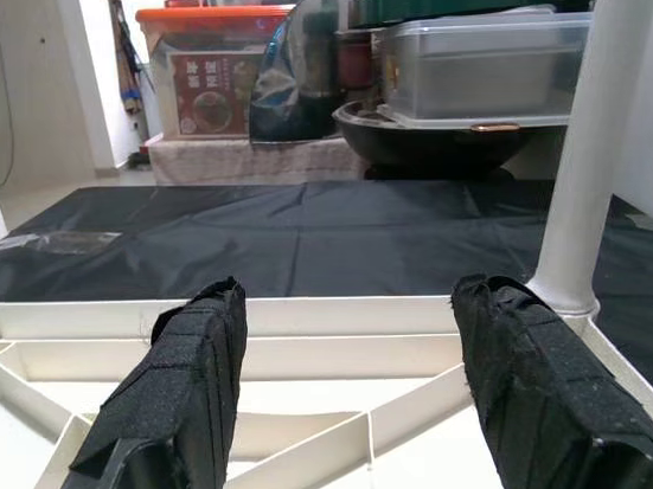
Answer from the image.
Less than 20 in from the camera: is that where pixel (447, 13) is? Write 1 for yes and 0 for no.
0
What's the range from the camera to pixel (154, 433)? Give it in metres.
The depth is 0.059 m.
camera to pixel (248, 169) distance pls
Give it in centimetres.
Maybe 108.6 cm.
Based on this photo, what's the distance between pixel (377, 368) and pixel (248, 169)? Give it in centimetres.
Best guess: 82.2 cm.
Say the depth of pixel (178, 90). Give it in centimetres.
Depth: 105.6 cm.
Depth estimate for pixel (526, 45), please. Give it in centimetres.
About 68.8 cm.
